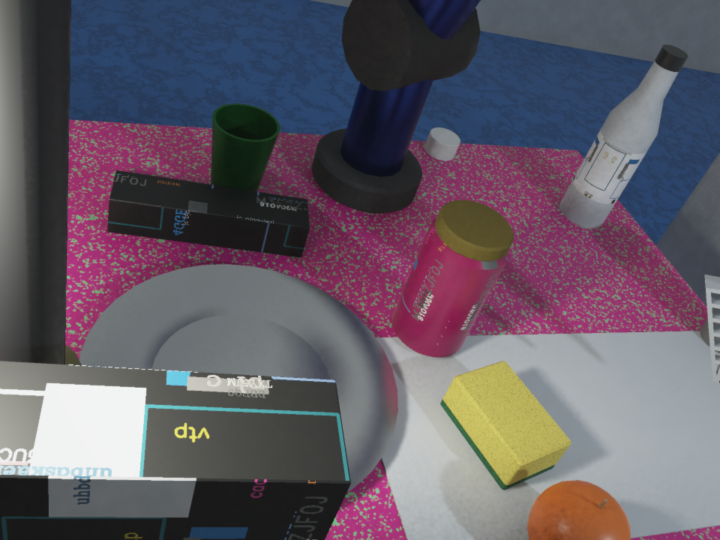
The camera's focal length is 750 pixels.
Please identify which of the sponge at <504, 424> and the cup at <238, 153> is nearest the camera. Answer: sponge
Compute the depth of the cylinder at <442, 144> in camera coordinates. Give it in metres. Answer: 0.959
How far off is the surface at <278, 538> from whoever took this picture (metres)? Answer: 0.349
Which is nearer to the camera, would you say: the surface at <503, 325> or the surface at <476, 408>? Answer: surface at <476, 408>
Tell me the distance from the camera to the box at <207, 214>. Give it in metres. Answer: 0.710
Verify: the surface at <351, 65> has smaller depth from the camera than the surface at <10, 287>. Answer yes or no. Answer: No.
Which of these is closer to the viewer: the surface at <700, 272> or the surface at <360, 454>? Answer: surface at <360, 454>
Could you work out the distance between the box at <207, 214> and the sponge at <504, 424> (metres)? Answer: 0.333
